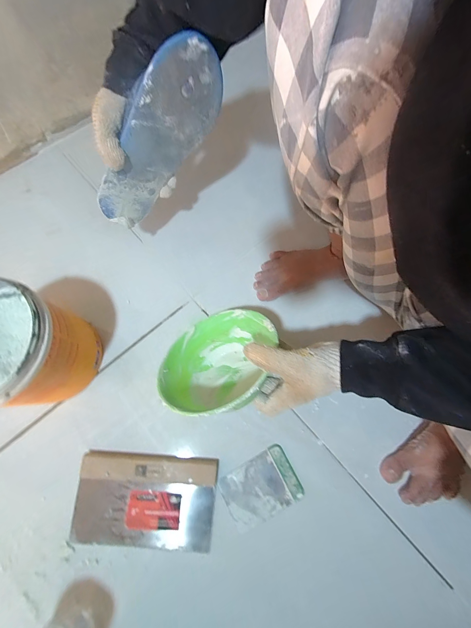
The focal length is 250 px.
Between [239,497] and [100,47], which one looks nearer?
[239,497]

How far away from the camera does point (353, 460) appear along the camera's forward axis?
1.345 feet

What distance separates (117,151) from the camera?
0.326 meters

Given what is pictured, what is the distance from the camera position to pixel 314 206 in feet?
0.892

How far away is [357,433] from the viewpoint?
428mm

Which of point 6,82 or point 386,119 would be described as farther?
point 6,82

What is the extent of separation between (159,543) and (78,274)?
45.1cm

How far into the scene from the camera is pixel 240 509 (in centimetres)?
37.3

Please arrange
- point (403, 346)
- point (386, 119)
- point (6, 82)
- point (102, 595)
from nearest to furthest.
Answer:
1. point (386, 119)
2. point (403, 346)
3. point (102, 595)
4. point (6, 82)

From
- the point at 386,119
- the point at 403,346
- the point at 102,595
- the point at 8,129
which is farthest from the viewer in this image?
the point at 8,129

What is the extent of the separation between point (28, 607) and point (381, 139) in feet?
2.116

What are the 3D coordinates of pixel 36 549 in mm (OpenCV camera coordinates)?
(-273, 323, 350)

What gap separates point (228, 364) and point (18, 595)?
0.408m

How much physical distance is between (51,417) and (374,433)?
518 mm

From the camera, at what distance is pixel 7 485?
14.55 inches

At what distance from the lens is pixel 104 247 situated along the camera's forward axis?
1.623ft

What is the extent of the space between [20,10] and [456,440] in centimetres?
84.7

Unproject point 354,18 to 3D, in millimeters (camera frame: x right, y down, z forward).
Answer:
(67, -166, 143)

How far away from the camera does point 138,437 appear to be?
0.394 metres

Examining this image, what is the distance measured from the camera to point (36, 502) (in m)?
0.364

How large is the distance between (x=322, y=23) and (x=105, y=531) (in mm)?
566

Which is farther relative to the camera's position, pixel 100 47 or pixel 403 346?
pixel 100 47

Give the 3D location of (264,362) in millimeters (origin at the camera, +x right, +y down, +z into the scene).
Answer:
(32, 53, 277)
